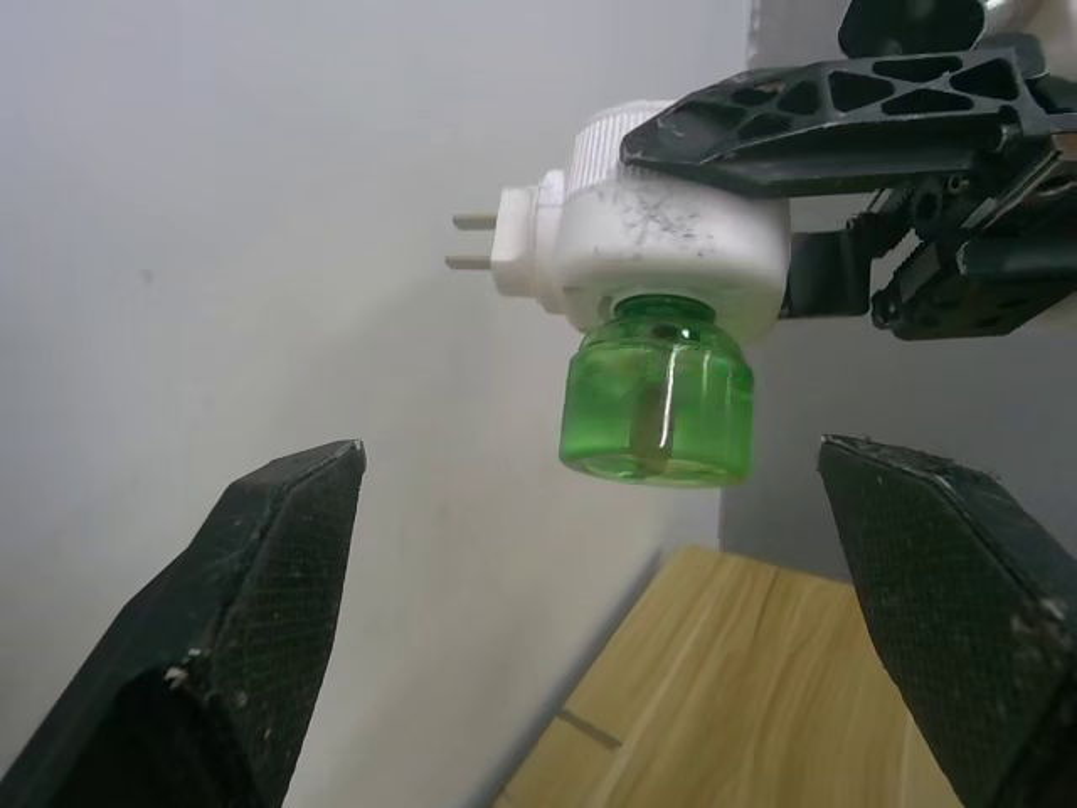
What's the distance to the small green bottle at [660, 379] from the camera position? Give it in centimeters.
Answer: Maybe 12.5 cm.
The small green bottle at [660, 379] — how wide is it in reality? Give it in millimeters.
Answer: It measures about 36 mm.
